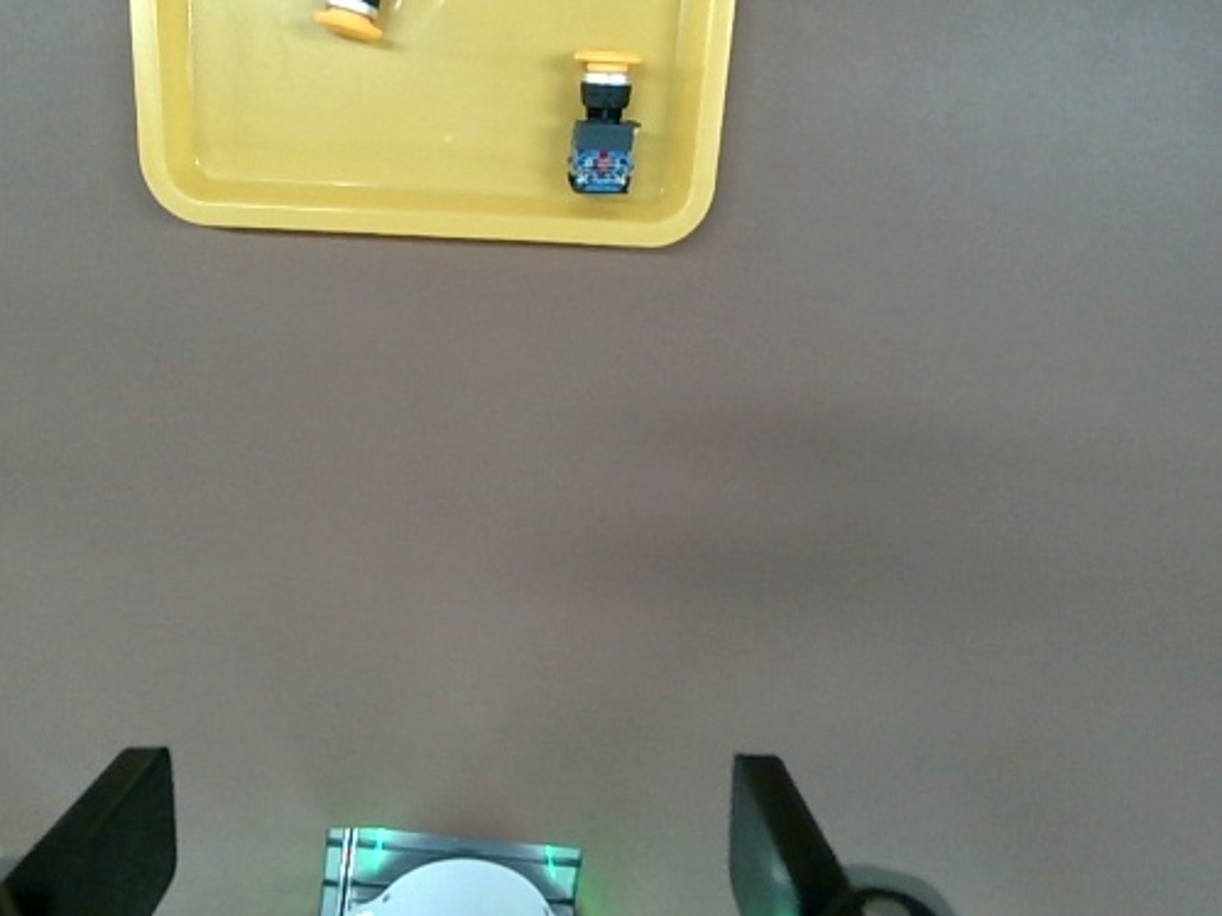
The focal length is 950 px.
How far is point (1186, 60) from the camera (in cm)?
57.2
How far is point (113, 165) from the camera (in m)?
0.566
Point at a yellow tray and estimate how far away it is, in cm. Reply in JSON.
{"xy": [471, 79], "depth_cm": 56.1}
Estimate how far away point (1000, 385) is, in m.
0.629
